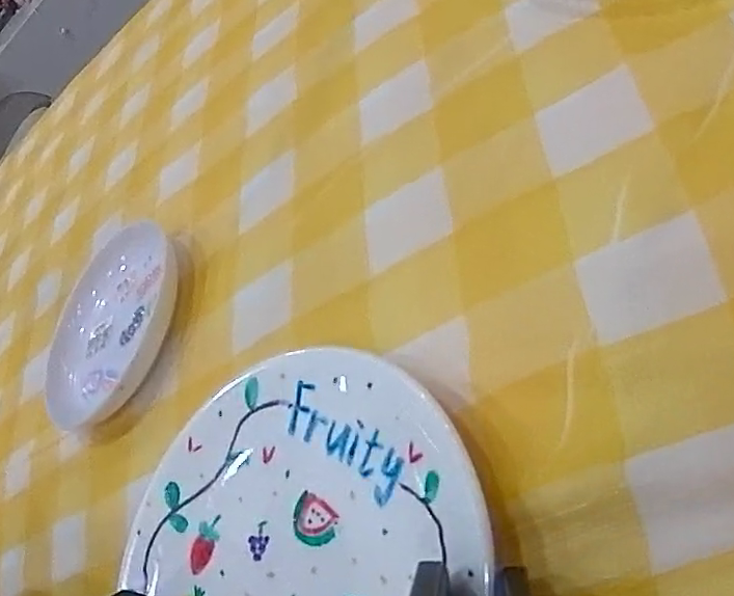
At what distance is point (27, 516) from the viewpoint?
13.08 inches

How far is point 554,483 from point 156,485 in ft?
0.459

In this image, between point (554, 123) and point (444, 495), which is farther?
point (554, 123)

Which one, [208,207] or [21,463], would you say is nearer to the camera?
[208,207]

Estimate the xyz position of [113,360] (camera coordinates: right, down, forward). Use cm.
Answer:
(-10.8, 2.4, 32.0)

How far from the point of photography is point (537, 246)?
19.5cm

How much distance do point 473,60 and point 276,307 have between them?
10.4cm

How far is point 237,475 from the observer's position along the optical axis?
0.728 ft

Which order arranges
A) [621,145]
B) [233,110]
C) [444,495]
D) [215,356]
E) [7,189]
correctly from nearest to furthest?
[444,495] < [621,145] < [215,356] < [233,110] < [7,189]

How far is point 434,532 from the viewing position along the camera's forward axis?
0.162m

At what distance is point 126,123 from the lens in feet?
1.477

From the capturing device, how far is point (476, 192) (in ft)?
0.718

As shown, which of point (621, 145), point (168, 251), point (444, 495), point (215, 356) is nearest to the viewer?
point (444, 495)

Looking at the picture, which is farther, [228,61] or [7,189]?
[7,189]

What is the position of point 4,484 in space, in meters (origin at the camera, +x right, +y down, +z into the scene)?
(-0.190, 0.089, 0.365)

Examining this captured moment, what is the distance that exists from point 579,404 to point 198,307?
17.0 cm

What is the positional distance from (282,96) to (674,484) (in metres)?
0.239

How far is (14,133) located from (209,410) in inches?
57.42

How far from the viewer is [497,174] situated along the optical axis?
21.6 cm

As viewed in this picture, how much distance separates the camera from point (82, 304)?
0.352 meters

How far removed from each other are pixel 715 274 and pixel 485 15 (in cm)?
13.9

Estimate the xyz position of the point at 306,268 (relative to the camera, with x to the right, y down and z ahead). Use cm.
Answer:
(-2.0, -1.0, 25.7)

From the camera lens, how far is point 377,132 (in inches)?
10.41
